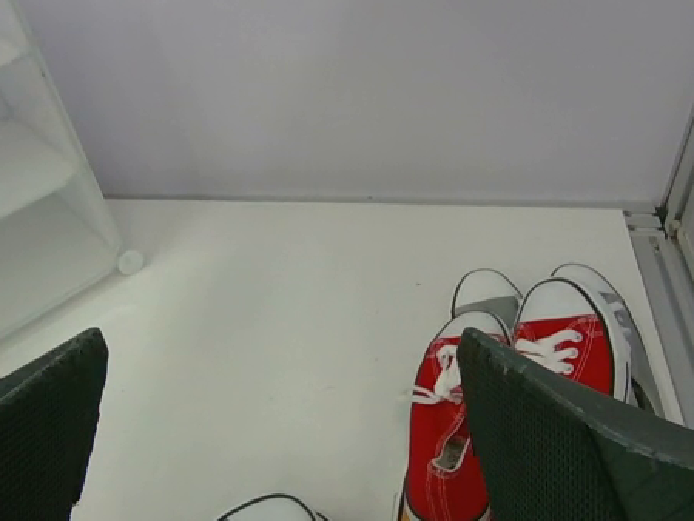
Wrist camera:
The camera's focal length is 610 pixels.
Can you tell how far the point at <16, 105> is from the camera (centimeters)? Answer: 69.7 centimeters.
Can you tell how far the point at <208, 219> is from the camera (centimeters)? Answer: 87.4 centimeters.
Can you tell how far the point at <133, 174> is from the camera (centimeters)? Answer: 93.4 centimeters.
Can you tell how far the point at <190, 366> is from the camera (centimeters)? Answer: 67.0 centimeters.
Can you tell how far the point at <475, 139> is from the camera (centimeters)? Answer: 82.0 centimeters.
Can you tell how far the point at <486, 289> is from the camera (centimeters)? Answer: 66.7 centimeters.
